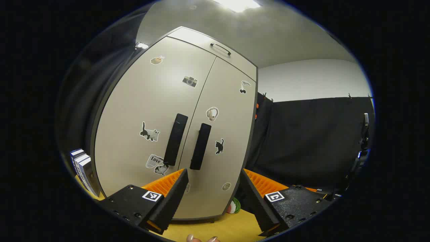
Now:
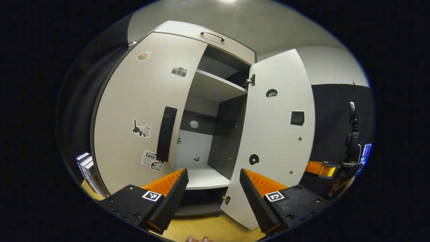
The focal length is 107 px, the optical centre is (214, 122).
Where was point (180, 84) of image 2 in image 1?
[190, 93]
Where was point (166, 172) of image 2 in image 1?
hidden
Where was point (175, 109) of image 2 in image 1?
[186, 117]
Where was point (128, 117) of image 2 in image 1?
[137, 119]
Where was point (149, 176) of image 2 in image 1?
[152, 180]
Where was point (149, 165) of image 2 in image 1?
[153, 169]
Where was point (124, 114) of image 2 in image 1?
[133, 116]
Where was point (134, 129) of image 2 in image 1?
[142, 132]
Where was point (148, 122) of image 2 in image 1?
[158, 127]
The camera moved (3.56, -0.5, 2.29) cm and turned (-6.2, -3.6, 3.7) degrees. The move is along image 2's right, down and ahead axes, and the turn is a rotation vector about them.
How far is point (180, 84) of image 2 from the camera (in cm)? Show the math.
In image 1: (190, 93)
Lens distortion: too large to triangulate
Depth ≈ 27.2 cm
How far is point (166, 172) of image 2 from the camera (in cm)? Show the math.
In image 1: hidden, so can't triangulate
Depth ≈ 24.5 cm
